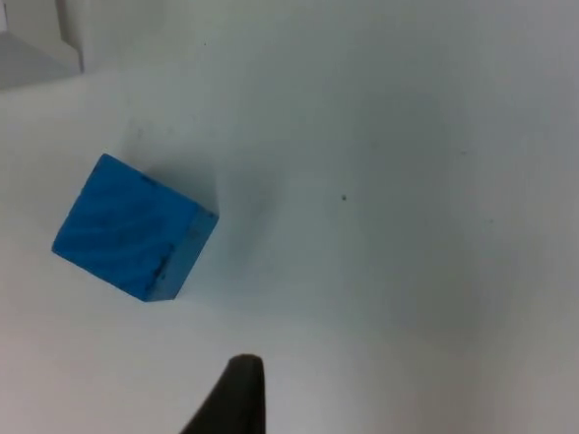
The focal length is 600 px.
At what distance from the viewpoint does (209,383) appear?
30.1cm

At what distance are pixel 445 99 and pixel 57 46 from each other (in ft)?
0.64

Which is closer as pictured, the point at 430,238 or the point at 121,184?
the point at 121,184

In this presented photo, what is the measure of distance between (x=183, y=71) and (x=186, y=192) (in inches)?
2.56

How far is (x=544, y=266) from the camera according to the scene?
0.976 ft

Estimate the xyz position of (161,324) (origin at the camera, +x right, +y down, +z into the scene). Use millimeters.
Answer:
(-65, 55, 306)

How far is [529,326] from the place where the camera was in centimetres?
29.4

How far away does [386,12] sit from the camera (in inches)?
12.56

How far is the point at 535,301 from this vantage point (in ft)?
0.97

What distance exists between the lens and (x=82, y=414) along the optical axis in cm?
30.3

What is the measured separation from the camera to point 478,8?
316 millimetres

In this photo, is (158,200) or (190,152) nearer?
(158,200)

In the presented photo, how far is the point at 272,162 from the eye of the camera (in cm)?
31.3

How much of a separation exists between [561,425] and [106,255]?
22.8 centimetres

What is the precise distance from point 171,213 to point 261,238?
6.0 cm

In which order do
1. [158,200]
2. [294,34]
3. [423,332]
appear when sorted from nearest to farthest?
[158,200] → [423,332] → [294,34]

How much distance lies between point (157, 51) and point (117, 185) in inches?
3.73

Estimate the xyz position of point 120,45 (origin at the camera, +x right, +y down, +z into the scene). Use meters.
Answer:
(-0.090, -0.091, 0.326)

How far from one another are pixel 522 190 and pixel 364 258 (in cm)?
8.5

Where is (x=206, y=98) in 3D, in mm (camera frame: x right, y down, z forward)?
(-44, -62, 319)

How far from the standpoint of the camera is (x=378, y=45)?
317mm

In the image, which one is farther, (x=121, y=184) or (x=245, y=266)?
(x=245, y=266)

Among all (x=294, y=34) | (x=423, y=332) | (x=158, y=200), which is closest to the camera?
(x=158, y=200)
